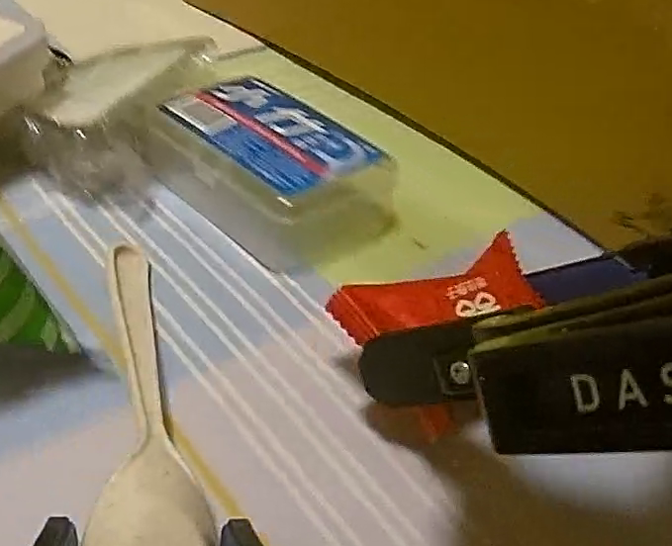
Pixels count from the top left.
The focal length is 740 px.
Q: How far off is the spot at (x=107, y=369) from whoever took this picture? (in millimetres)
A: about 204 mm
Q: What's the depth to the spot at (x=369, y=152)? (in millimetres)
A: about 256 mm
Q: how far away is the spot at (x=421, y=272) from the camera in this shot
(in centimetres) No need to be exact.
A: about 26 cm
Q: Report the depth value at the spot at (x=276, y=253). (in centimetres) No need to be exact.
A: about 25 cm
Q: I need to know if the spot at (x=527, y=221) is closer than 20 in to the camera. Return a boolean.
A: true
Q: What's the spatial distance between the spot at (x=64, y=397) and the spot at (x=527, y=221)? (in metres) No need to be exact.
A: about 0.20 m
